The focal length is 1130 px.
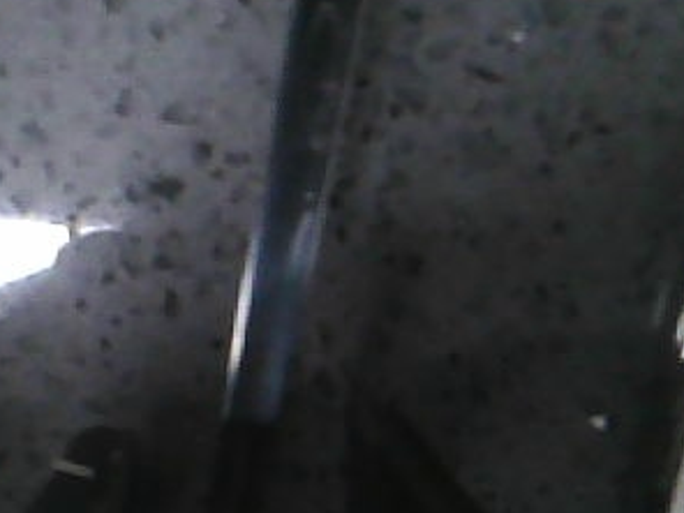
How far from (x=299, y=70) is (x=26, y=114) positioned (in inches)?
1.14

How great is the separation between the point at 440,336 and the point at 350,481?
1.8 cm

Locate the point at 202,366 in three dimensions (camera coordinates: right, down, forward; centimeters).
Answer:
(-1.5, 1.2, 12.3)

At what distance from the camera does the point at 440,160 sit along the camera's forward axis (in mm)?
120

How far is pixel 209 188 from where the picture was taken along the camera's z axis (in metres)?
0.119

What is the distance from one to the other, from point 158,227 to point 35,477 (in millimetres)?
31

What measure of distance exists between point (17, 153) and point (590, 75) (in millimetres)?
60

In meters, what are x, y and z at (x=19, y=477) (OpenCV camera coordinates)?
(-0.035, 0.024, 0.124)

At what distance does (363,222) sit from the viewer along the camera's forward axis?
0.121 m

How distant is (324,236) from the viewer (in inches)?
4.77

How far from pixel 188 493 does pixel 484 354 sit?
3.6cm

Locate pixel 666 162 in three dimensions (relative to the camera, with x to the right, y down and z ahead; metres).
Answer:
(0.033, -0.010, 0.122)

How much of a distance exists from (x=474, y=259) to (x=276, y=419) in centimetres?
2.8

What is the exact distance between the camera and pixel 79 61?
4.54 inches

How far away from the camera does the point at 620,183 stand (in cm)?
12.2

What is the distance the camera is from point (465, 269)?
0.123 meters

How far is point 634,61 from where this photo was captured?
120 mm

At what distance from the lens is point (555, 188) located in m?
0.122
